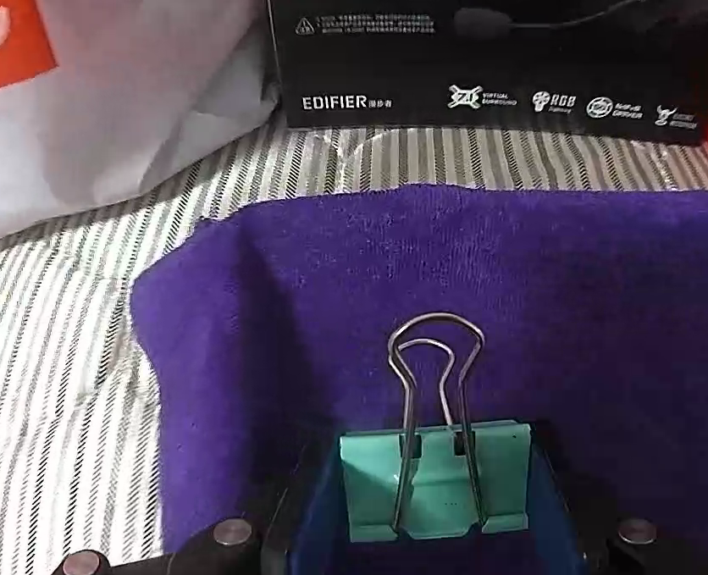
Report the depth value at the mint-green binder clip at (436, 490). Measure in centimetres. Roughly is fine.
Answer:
10cm
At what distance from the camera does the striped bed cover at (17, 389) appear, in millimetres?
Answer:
172mm
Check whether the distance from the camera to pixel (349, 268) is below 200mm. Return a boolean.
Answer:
true
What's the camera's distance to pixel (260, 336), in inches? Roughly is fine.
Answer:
6in
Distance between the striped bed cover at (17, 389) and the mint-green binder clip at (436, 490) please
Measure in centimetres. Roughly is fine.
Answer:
17cm
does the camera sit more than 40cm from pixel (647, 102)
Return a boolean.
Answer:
false
